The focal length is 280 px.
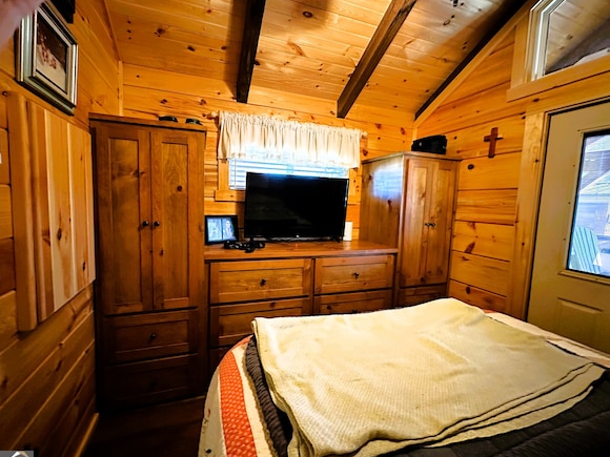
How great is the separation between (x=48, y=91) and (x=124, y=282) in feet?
3.40

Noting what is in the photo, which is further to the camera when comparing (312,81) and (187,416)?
(312,81)

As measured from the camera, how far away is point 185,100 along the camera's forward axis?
2.25 meters

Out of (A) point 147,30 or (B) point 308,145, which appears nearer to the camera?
(A) point 147,30

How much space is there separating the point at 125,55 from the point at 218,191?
3.98 feet

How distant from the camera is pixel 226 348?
6.30 feet

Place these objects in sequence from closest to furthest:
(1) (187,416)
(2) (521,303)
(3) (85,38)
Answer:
(3) (85,38) < (1) (187,416) < (2) (521,303)

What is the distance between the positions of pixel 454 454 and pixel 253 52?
2.39 meters

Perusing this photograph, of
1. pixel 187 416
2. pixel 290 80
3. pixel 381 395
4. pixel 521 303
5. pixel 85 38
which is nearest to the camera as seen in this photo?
pixel 381 395

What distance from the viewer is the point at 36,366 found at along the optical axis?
990 mm

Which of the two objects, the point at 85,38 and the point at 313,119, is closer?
the point at 85,38

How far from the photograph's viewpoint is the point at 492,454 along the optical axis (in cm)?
69

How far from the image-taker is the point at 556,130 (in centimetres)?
185

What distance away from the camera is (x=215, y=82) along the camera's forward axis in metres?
2.31

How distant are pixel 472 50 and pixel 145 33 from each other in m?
2.62

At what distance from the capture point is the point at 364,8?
1986mm

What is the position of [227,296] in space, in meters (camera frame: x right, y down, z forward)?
(-0.54, 0.47, 1.88)

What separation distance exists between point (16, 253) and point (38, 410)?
0.62m

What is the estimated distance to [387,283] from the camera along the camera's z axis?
242 centimetres

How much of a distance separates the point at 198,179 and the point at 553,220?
2.32m

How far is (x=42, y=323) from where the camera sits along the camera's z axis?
103 cm

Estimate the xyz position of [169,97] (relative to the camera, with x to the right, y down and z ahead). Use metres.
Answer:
(-1.12, -1.09, 2.21)

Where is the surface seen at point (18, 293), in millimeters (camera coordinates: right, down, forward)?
(-948, 215, 873)
